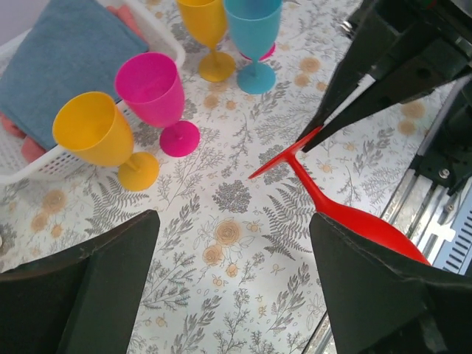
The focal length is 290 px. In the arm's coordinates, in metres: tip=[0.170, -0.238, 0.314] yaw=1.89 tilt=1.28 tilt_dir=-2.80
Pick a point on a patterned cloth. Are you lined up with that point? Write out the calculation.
Patterned cloth: pixel (233, 287)
Where the gripper would land if lowered vertically: (248, 272)
Offset right in the image ≈ -0.023 m
Offset up in the image ≈ -0.021 m
Image right, in the arm's axes = (cos(yaw), sin(yaw)) = (cos(1.89), sin(1.89)) = (-0.314, 0.949)
Image up, in the arm's axes = (-sin(yaw), cos(yaw)) = (-0.949, -0.314)
Move = offset right × image right + offset up × image up = -0.023 × (-0.314, 0.949) + (-0.021) × (-0.949, -0.314) = (0.027, -0.015) m
Goal = tip + move = (0.170, -0.238) + (0.027, -0.015) = (0.197, -0.253) m
Distance to move = √(0.027² + (-0.015)²) = 0.031 m
Lined up (within 0.02 m)? 0.031 ≥ 0.02, so no
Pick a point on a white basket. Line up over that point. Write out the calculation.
White basket: pixel (56, 164)
Where the gripper would land if lowered vertically: (248, 272)
Offset right in the image ≈ -0.302 m
Offset up in the image ≈ 0.160 m
Image right, in the arm's axes = (cos(yaw), sin(yaw)) = (cos(1.89), sin(1.89)) = (-0.314, 0.949)
Image up, in the arm's axes = (-sin(yaw), cos(yaw)) = (-0.949, -0.314)
Move = offset right × image right + offset up × image up = -0.302 × (-0.314, 0.949) + 0.160 × (-0.949, -0.314) = (-0.057, -0.337) m
Goal = tip + move = (0.170, -0.238) + (-0.057, -0.337) = (0.113, -0.575) m
Distance to move = √((-0.057)² + (-0.337)²) = 0.342 m
Lined up to begin with (within 0.02 m)? 0.342 ≥ 0.02, so no
